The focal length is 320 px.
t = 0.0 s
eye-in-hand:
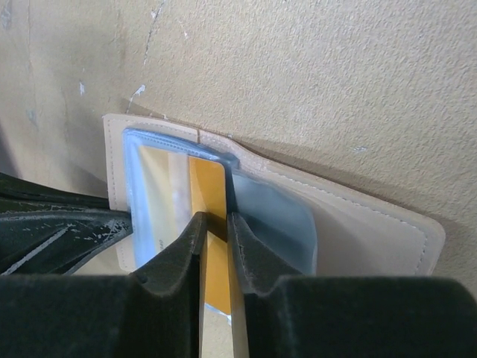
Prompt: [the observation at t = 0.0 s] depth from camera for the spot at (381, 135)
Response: 10.5 cm or so.

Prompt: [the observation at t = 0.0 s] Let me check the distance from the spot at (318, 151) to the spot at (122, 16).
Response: It's about 11.0 cm.

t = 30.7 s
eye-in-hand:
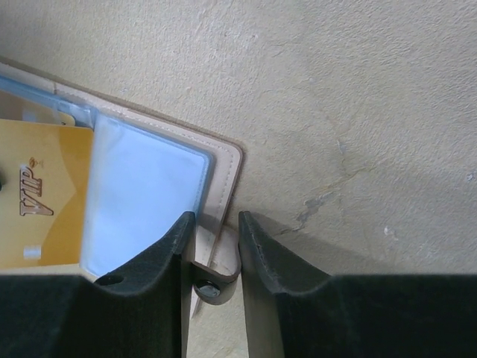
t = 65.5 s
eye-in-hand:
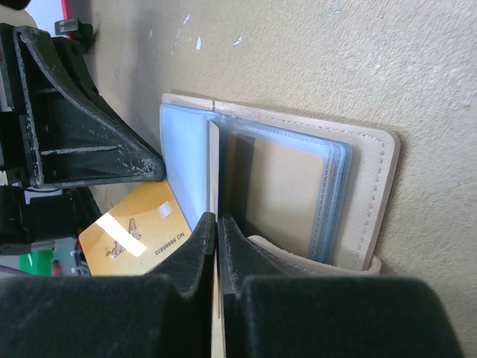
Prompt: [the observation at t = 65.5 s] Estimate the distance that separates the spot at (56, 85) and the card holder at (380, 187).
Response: It's about 18.9 cm.

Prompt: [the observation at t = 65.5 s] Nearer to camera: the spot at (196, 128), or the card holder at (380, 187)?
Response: the card holder at (380, 187)

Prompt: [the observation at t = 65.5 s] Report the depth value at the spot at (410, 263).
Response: The camera is 10.0 cm from the spot at (410, 263).

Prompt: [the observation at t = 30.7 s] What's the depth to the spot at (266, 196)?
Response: I'd say 14.6 cm.

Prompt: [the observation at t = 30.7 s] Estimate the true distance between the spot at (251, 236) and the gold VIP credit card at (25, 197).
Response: Around 12.0 cm, point to point.

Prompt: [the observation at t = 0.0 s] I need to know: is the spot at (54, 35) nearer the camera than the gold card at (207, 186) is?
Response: Nope

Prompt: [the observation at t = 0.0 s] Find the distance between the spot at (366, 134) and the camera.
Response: 10.7 cm.

